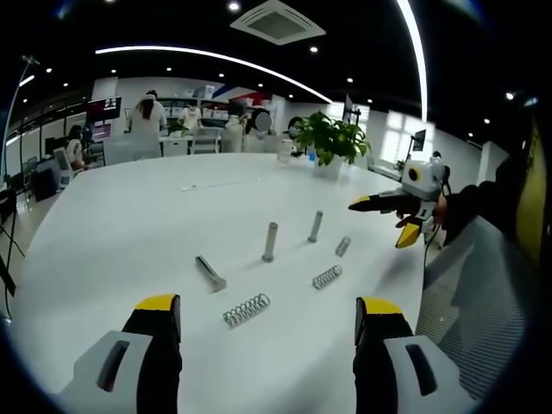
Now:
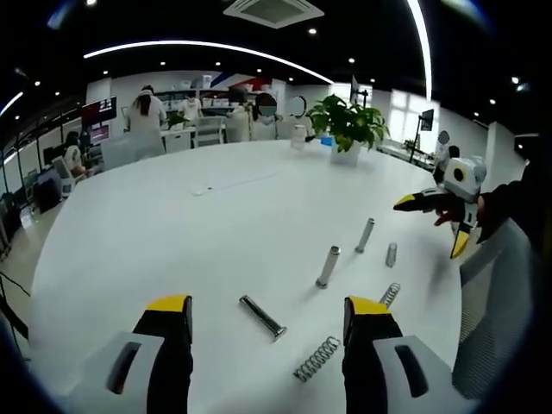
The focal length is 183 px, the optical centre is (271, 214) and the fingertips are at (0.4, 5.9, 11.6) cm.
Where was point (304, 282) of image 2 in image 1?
[254, 257]
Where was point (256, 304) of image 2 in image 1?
[207, 262]
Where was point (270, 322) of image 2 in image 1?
[214, 275]
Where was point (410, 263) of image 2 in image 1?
[362, 255]
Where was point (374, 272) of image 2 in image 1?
[322, 258]
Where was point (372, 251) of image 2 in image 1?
[324, 242]
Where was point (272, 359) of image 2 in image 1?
[210, 305]
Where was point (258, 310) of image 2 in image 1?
[207, 267]
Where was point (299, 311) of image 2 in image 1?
[242, 275]
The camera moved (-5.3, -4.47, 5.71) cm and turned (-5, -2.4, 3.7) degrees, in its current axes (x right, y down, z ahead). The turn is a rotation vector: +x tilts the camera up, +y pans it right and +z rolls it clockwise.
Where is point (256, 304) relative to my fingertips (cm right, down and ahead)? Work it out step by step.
Match in image 1: (207, 262)
Lens distortion: small
Corrected for the turn = (207, 262) rotated by (5, 2.4, -3.7) degrees = (219, 248)
Parallax in y = 248 − 304 = -56 px
Pixels from centre = 248 − 214 = 34 px
Depth = (focal length × move down − pixels from centre × move ahead) ÷ parallax = (183 × (-4.47) − 34 × 5.71) ÷ (-56) = (-818.01 − 194.14) ÷ (-56) = -1012.15 ÷ (-56) = 18.1 cm
Right of the camera ≈ -1.6 cm
Down from the camera ≈ 9.8 cm
Offset = (right, down, depth) − fingertips = (-1.6, 9.8, 18.1) − (0.4, 5.9, 11.6) = (-2.0, 3.9, 6.5) cm
Would closing now pinch that exact spot? no
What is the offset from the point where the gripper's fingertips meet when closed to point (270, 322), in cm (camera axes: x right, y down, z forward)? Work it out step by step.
Match in image 1: (214, 275)
Lens distortion: too large to triangulate
Depth by eye ≈ 15.4 cm
Right of the camera ≈ -0.1 cm
Down from the camera ≈ 10.3 cm
Offset = (right, down, depth) − fingertips = (-0.1, 10.3, 15.4) − (0.4, 5.9, 11.6) = (-0.5, 4.4, 3.8) cm
Would closing now pinch that exact spot? no
